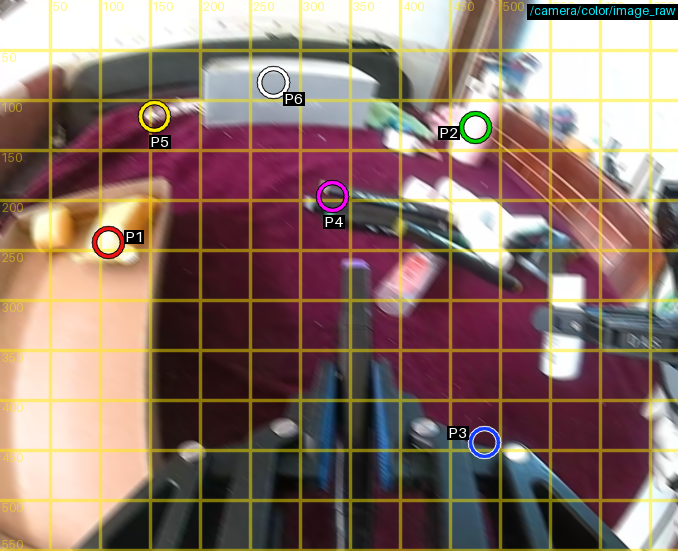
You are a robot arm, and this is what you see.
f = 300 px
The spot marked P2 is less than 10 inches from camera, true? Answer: Nope
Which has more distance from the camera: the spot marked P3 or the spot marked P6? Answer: spot marked P6
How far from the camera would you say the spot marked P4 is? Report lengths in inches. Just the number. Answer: 12.6
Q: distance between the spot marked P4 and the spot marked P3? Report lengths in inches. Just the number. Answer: 10.7
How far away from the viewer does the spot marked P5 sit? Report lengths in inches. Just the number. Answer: 17.2
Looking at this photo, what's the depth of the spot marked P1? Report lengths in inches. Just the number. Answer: 7.3
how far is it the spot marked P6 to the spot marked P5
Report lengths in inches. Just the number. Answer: 10.0
